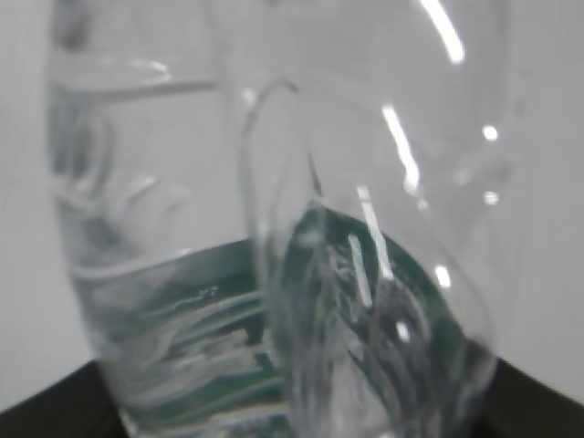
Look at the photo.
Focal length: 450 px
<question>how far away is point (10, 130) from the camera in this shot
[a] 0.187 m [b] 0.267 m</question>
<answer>[b] 0.267 m</answer>
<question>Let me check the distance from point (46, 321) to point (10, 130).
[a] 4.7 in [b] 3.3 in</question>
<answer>[a] 4.7 in</answer>
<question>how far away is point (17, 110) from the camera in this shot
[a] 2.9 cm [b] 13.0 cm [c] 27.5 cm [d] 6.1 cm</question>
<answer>[c] 27.5 cm</answer>
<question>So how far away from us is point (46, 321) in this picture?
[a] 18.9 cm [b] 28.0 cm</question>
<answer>[b] 28.0 cm</answer>
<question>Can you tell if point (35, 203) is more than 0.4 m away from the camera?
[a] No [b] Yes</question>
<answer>[a] No</answer>
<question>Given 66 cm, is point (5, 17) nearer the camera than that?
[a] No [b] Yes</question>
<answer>[b] Yes</answer>
